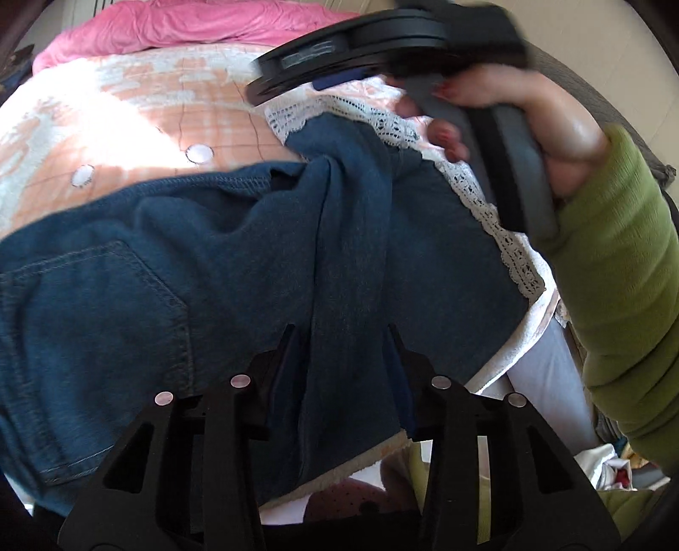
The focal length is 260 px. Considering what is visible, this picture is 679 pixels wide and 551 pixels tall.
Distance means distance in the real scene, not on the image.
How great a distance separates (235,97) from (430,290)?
311mm

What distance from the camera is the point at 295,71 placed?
9.3 cm

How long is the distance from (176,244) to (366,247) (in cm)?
11.0

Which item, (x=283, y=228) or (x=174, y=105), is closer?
(x=283, y=228)

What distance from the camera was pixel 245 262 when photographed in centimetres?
12.9

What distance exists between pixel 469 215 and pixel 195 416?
274 mm

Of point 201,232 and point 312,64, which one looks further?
point 201,232

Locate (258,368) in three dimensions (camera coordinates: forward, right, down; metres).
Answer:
(0.083, -0.028, 0.035)

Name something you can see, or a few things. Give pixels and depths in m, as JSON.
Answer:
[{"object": "pants", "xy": [221, 271], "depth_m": 0.121}]

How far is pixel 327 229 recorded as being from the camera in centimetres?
15.6

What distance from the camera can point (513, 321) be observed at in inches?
7.63

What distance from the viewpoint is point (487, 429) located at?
0.06 meters

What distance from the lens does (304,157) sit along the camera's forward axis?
217mm

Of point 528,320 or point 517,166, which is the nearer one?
point 517,166

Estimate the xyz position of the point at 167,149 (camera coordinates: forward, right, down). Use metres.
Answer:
(0.175, -0.151, -0.105)

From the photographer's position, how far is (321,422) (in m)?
0.11

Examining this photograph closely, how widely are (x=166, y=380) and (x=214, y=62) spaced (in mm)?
522

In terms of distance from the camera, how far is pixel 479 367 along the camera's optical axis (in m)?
0.16
